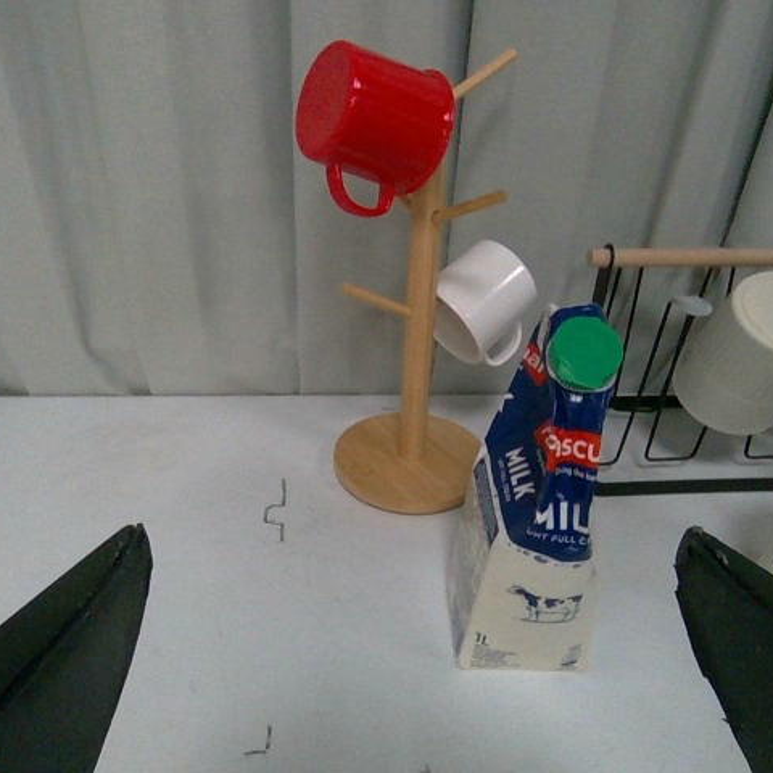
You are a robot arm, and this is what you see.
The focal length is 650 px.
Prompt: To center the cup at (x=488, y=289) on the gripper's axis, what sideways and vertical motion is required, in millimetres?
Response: Go 94 mm to the right and 91 mm down.

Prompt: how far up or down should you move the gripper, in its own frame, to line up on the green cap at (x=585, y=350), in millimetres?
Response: You'd move 49 mm down.

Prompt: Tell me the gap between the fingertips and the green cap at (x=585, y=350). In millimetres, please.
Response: I estimate 197 mm.

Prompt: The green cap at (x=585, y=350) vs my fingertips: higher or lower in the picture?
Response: In the picture, the green cap at (x=585, y=350) appears higher than the fingertips.

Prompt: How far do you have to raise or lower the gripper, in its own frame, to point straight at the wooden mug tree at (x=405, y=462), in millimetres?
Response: Move 232 mm down.

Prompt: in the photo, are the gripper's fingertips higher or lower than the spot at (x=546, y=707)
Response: The gripper's fingertips are higher in the photo.

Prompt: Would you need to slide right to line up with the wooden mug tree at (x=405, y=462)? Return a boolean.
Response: True

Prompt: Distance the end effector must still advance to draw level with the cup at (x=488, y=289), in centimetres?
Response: 35.0 cm.

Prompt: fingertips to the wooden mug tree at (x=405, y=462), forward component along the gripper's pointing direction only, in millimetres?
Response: Around 339 mm to go.

